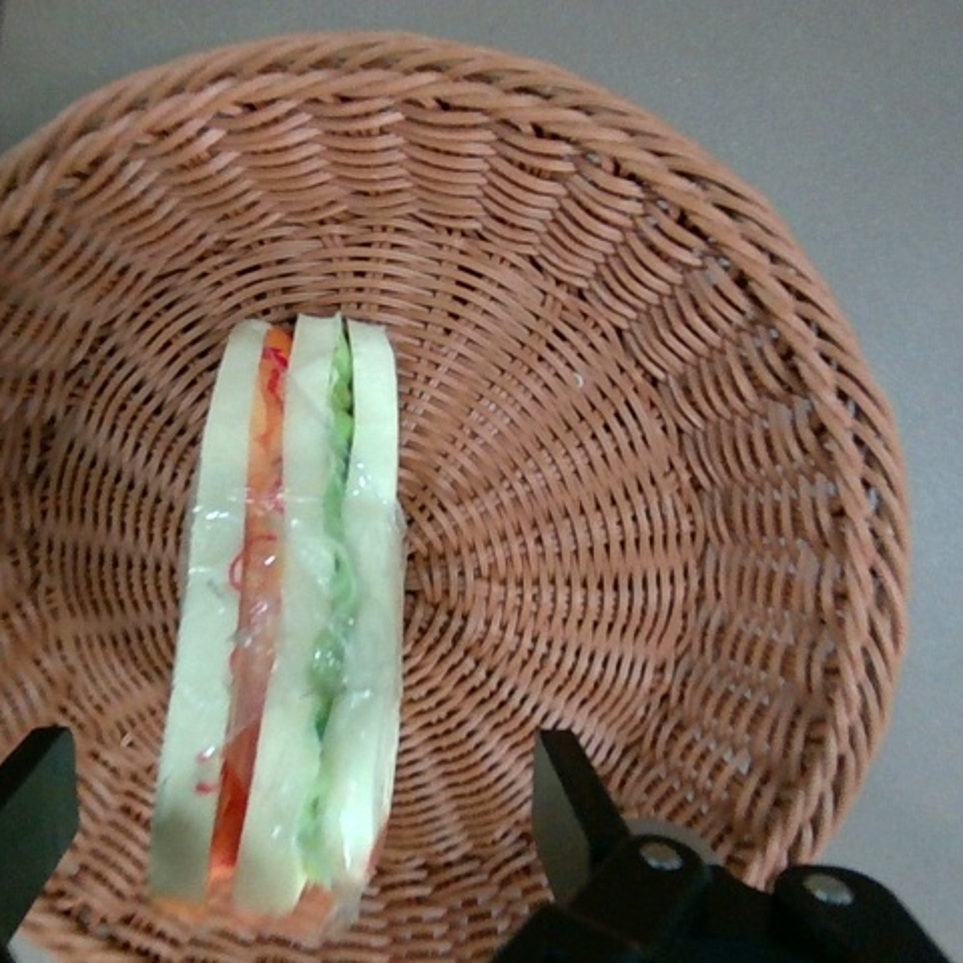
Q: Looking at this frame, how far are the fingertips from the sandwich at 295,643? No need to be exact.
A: 2 cm
